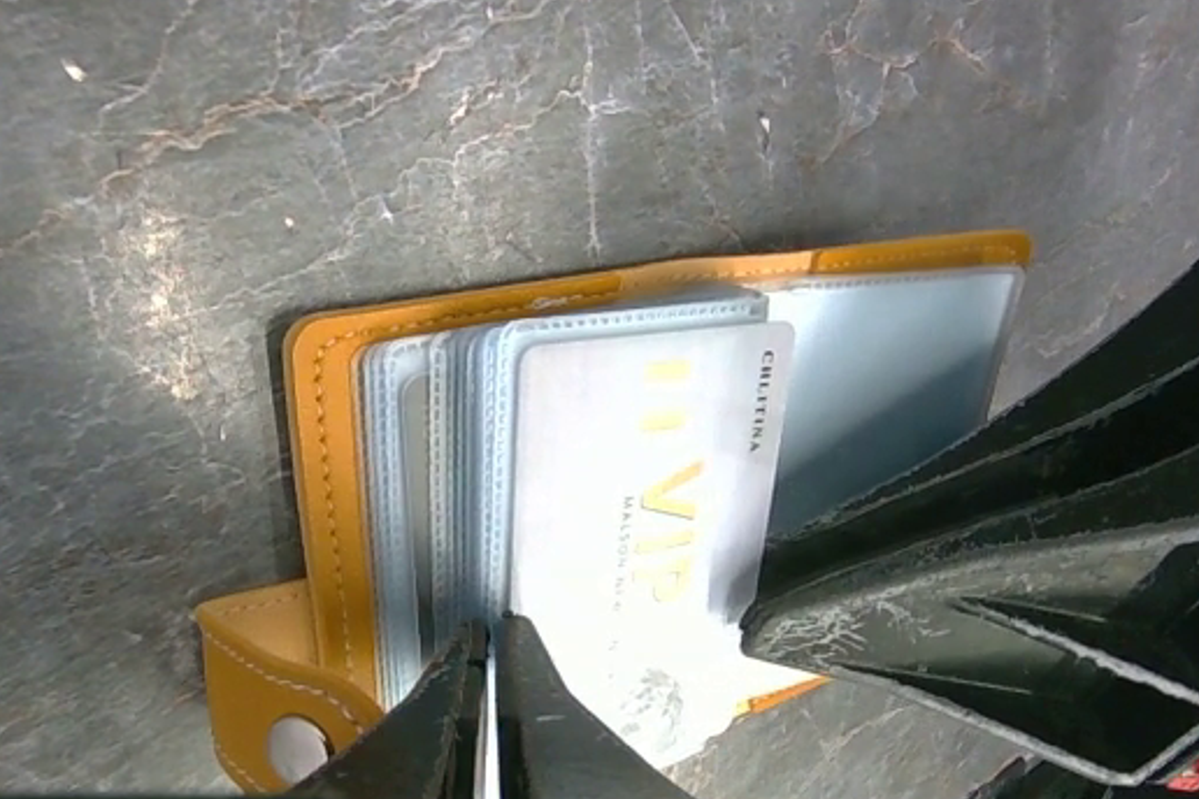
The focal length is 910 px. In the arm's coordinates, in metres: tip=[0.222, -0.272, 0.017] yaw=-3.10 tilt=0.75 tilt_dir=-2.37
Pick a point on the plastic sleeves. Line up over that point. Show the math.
Plastic sleeves: at (417, 500)
Going straight down, the gripper lands at: (446, 616)
Offset right in the image ≈ -0.010 m
Offset up in the image ≈ 0.025 m
Image right, in the arm's axes = (cos(yaw), sin(yaw)) = (cos(-3.10), sin(-3.10)) = (-0.999, -0.042)
Image up, in the arm's axes = (-sin(yaw), cos(yaw)) = (0.042, -0.999)
Move = offset right × image right + offset up × image up = -0.010 × (-0.999, -0.042) + 0.025 × (0.042, -0.999) = (0.011, -0.025) m
Target = tip + move = (0.222, -0.272) + (0.011, -0.025) = (0.233, -0.297) m
Length of the move = √(0.011² + (-0.025)²) = 0.027 m
Already lined up (within 0.02 m)? 0.027 ≥ 0.02, so no
